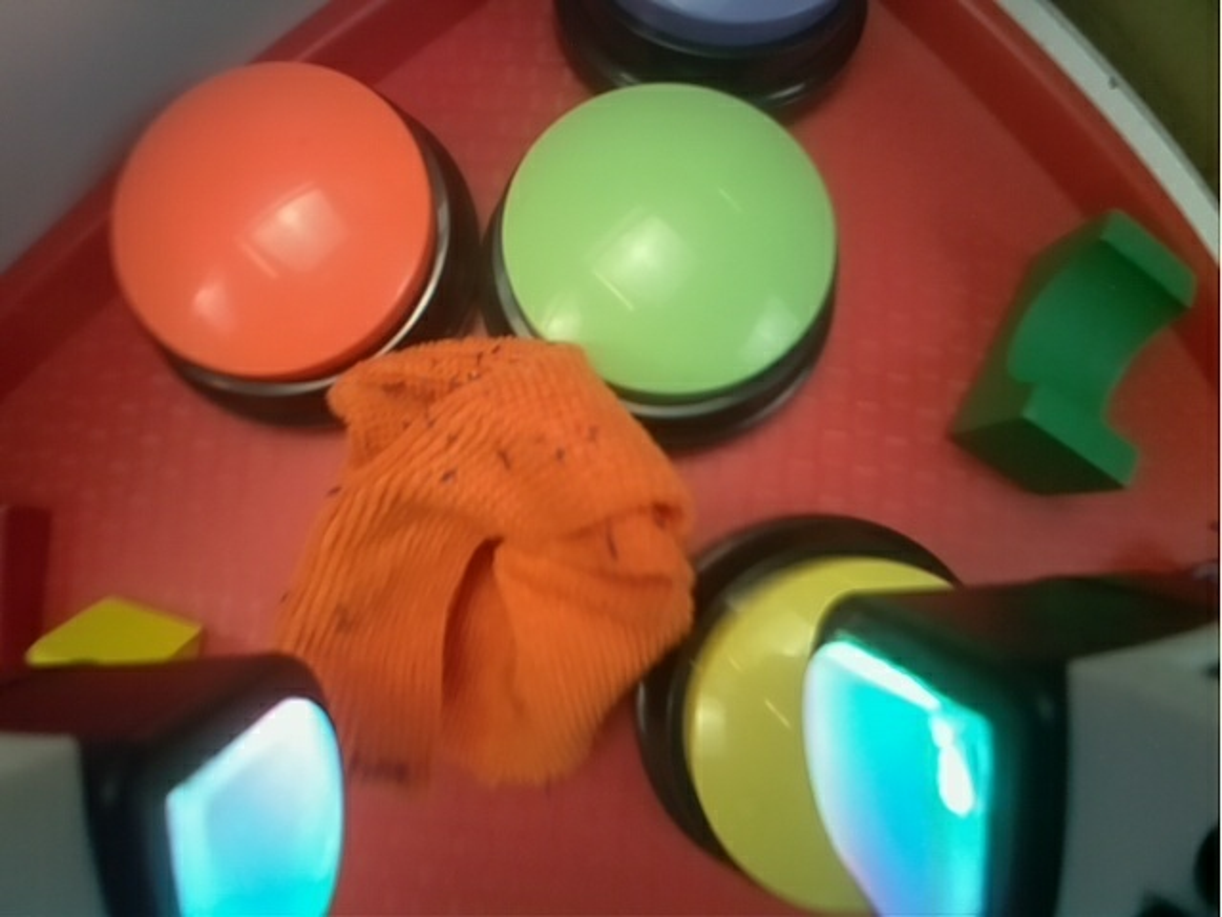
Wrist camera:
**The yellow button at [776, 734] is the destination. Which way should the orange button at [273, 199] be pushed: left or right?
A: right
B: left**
A

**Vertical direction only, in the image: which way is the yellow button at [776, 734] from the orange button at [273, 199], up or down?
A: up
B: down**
B

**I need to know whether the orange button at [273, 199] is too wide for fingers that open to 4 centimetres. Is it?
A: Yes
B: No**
A

